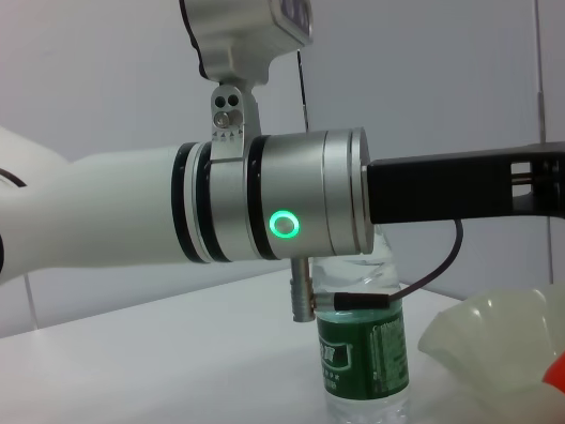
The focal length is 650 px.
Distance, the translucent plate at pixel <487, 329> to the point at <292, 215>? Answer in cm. 25.5 cm.
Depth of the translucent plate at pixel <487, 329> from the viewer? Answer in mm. 507 mm.
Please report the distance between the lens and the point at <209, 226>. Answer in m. 0.331 m.
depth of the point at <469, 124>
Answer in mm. 647 mm.
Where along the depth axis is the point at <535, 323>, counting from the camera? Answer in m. 0.514 m.
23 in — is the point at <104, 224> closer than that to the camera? Yes.
